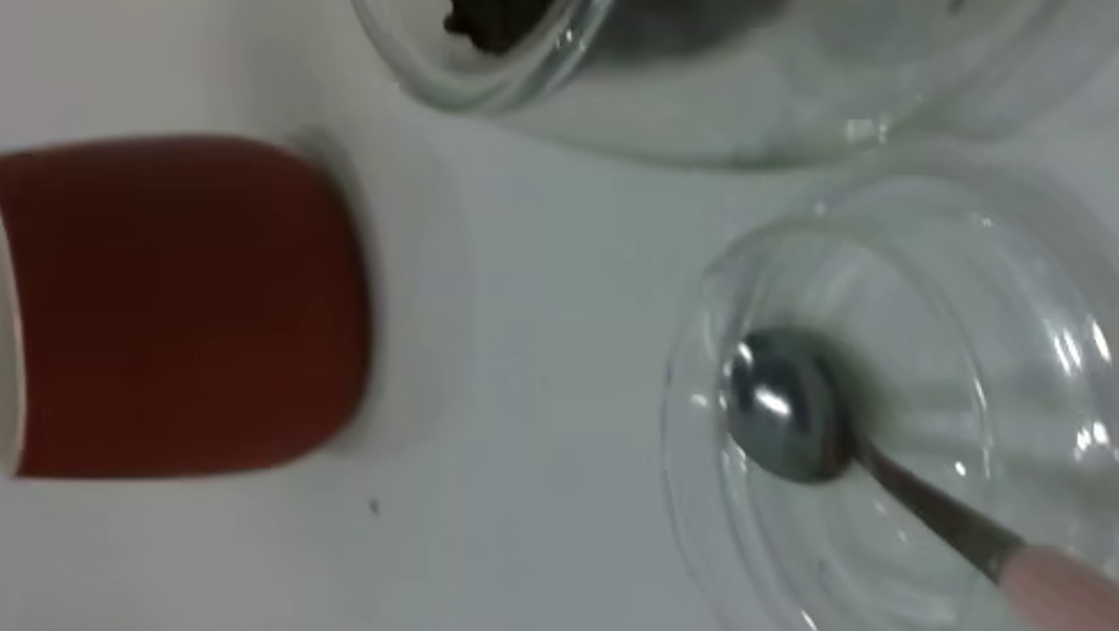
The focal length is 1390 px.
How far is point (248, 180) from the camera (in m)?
0.369
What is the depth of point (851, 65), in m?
0.221
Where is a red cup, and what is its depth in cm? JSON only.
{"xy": [166, 315], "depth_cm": 34.1}
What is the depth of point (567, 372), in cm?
30.8
